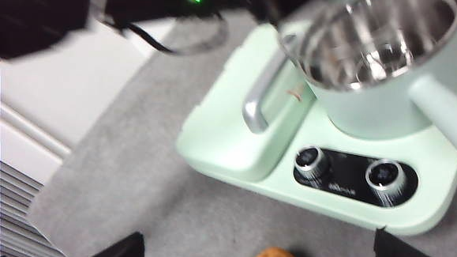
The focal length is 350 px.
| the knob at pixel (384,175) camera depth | 12.9 inches |
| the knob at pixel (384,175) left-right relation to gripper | Right |
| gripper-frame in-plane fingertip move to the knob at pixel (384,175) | 4.5 inches to the right / 2.5 inches down |
